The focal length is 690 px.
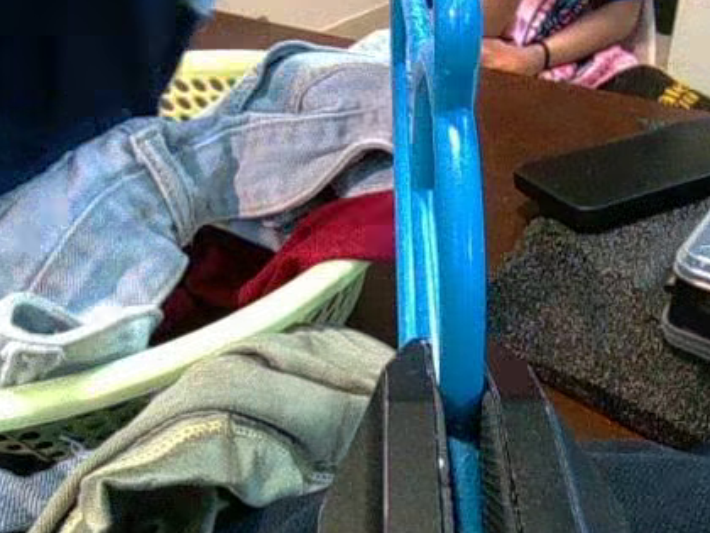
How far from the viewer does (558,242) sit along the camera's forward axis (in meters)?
0.344

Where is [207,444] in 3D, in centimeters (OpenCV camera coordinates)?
(-3.2, 3.9, 15.3)

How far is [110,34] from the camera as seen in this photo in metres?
0.244

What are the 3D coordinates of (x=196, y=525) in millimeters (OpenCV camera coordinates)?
(-33, 54, 145)

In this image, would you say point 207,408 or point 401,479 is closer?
point 401,479

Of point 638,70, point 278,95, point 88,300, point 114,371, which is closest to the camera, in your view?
point 114,371

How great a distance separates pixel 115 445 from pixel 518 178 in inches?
11.62

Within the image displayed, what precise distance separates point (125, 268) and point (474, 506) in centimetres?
18.7

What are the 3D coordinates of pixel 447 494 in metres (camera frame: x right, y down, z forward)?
(0.010, 0.024, 0.072)

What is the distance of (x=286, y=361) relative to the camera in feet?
0.620

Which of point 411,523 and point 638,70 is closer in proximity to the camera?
point 411,523

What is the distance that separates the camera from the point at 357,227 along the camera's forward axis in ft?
0.749

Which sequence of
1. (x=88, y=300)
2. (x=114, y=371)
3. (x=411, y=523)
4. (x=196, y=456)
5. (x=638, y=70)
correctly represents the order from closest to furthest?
(x=411, y=523)
(x=196, y=456)
(x=114, y=371)
(x=88, y=300)
(x=638, y=70)

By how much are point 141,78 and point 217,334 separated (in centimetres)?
11.2

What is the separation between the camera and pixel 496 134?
480 millimetres

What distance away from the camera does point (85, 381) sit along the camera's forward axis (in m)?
0.182

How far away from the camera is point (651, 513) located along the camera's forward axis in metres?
0.138

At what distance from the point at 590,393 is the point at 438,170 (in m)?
0.210

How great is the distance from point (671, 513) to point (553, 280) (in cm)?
19.1

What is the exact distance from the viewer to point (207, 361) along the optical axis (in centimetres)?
18.2

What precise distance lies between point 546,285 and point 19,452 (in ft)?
0.739

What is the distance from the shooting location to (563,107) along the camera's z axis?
0.504m
